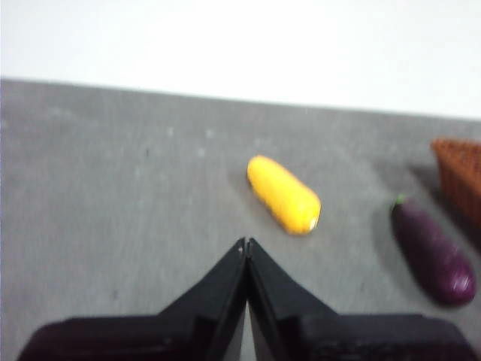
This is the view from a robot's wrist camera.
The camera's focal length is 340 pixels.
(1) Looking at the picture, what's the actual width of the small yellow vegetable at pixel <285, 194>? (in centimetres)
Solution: 5cm.
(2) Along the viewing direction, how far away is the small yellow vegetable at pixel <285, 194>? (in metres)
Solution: 0.37m.
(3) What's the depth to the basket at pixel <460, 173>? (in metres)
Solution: 0.44m.
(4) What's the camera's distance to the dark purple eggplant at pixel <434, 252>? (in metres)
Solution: 0.33m.
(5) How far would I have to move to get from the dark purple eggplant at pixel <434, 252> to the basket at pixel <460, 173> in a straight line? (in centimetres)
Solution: 17cm.
